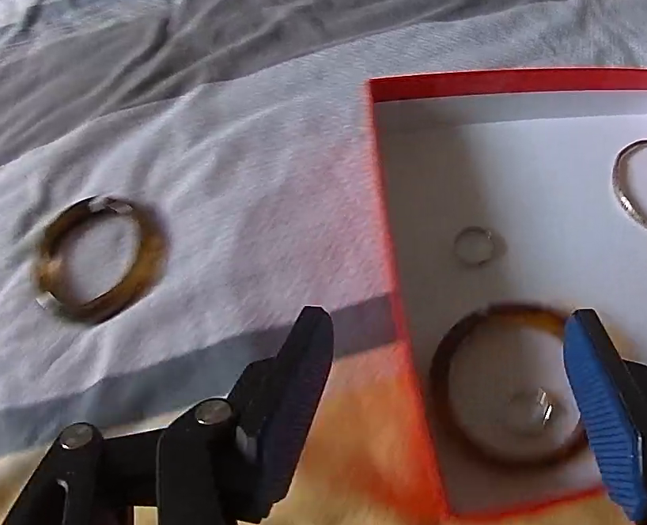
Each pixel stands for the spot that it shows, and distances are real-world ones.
How far from the spot at (502, 458) is the spot at (153, 122)? Reply in plain English.
~11 inches
How far from the spot at (378, 179) is the spot at (149, 460)? Reply in plain English.
~6 inches
How far from the spot at (51, 265) is the spot at (335, 316)? Reply in plain English.
~6 inches
